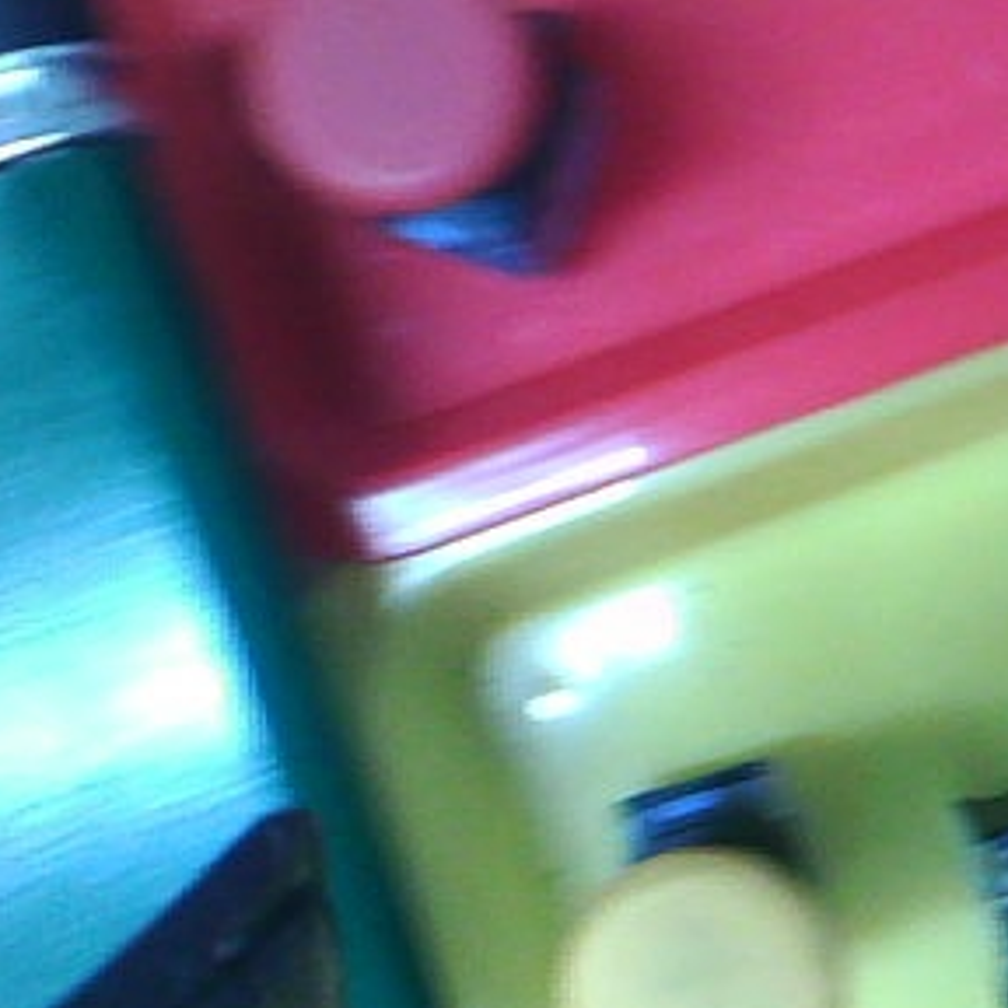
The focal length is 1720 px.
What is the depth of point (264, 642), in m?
0.243
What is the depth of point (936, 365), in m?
0.274
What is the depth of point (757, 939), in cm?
23.0
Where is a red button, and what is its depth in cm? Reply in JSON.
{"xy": [390, 61], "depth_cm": 22.9}
